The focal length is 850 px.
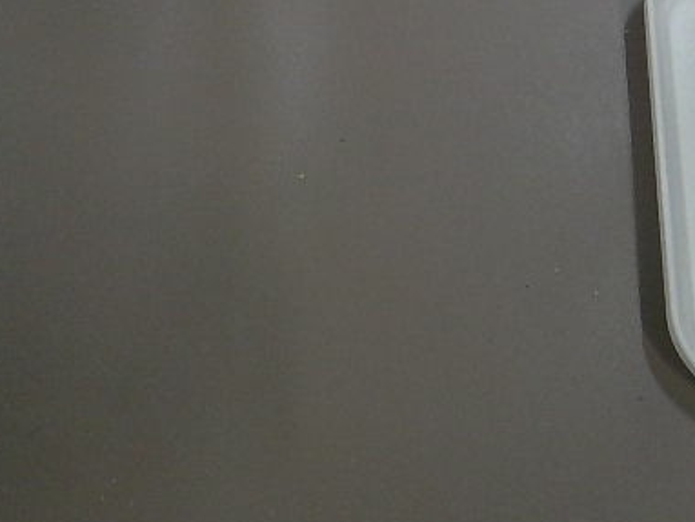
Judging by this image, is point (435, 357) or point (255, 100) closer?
point (435, 357)

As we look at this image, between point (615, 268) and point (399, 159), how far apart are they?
3.89 inches

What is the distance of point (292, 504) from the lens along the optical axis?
295 mm

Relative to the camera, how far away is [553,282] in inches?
13.02

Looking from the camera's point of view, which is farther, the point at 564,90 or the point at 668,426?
the point at 564,90

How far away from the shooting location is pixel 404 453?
0.993 ft

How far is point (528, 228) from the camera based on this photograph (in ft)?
1.113

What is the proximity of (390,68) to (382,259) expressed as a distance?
9.1 centimetres

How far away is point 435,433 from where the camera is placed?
0.306 meters

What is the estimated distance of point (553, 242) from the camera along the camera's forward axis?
0.337 meters

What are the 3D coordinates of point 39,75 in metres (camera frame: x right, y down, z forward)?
(-0.126, -0.076, 0.355)

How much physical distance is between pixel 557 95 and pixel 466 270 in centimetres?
9.6

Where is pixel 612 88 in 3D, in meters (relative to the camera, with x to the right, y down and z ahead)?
(0.119, -0.078, 0.369)

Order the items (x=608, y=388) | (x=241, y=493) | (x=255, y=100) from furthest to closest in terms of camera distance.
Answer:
(x=255, y=100), (x=608, y=388), (x=241, y=493)

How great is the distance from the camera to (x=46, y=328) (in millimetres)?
314

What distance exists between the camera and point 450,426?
0.307 meters

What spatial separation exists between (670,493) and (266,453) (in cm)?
14.5

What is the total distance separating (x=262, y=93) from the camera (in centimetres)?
35.7

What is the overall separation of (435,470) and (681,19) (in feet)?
0.796

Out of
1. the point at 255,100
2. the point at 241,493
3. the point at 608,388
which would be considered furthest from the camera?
the point at 255,100

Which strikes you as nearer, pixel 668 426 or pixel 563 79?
pixel 668 426

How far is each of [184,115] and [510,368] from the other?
0.166 metres

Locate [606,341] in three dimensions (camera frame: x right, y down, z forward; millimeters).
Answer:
(100, 31, 322)
